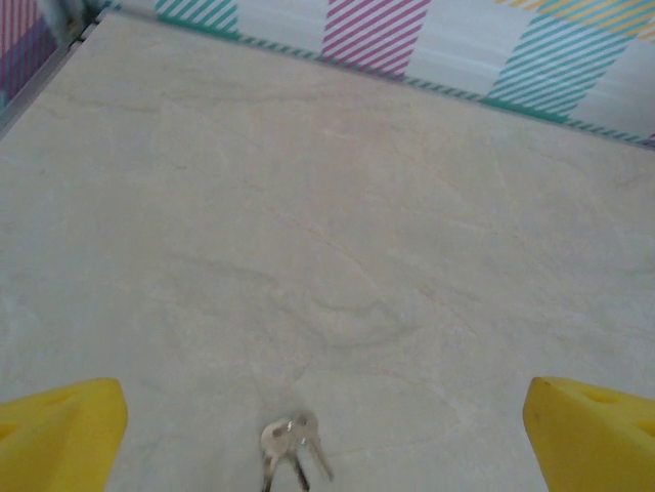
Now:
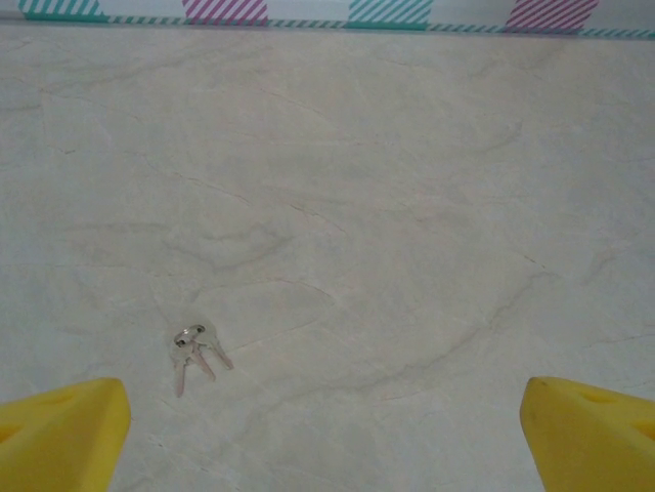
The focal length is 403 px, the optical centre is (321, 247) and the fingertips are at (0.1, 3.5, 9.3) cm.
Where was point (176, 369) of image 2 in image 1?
[265, 466]
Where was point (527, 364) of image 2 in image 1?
out of view
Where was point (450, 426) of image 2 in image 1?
out of view
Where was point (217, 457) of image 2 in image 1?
out of view
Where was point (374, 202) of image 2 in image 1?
[509, 305]
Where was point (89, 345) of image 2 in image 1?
[165, 408]
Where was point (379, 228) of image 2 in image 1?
[514, 338]
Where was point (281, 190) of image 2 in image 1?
[408, 267]
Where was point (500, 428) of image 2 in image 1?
out of view
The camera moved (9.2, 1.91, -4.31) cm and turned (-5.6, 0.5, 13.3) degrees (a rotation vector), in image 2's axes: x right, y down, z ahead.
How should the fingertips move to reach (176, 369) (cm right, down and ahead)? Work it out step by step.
In image 1: (265, 466)
Lens distortion: small
With the camera's turn undone = (265, 466) rotated by (5.6, -0.5, -13.3) degrees = (309, 425)
Parallax in x = 309 - 176 = 133 px
Pixels from centre = 309 - 321 = -12 px
Depth = (focal length * move right - pixels from centre * move ahead) / parallax = (403 * 9.2 - (-12) * (-4.31)) / 133 = (3707.6 - 51.72) / 133 = 3655.88 / 133 = 27.5 cm
Right of the camera = (x - centre x) * depth / focal length = (176 - 321) * 27.5 / 403 = -9.9 cm
Down from the camera = (y - centre y) * depth / focal length = (369 - 247) * 27.5 / 403 = 8.3 cm
From the fingertips = (right, down, depth) - fingertips = (-9.9, 8.3, 27.5) - (0.1, 3.5, 9.3) = (-10.0, 4.8, 18.2) cm
If I closed now, would that point be between the fingertips? no
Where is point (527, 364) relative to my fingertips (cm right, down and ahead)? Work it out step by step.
In image 1: out of view, so can't triangulate
Depth by eye: about 28.2 cm
Right of the camera: about 14.6 cm
Down from the camera: about 8.3 cm
From the fingertips = (right, down, depth) - fingertips = (14.6, 8.3, 28.2) - (0.1, 3.5, 9.3) = (14.5, 4.8, 18.9) cm
If I closed now, would that point be between the fingertips? no
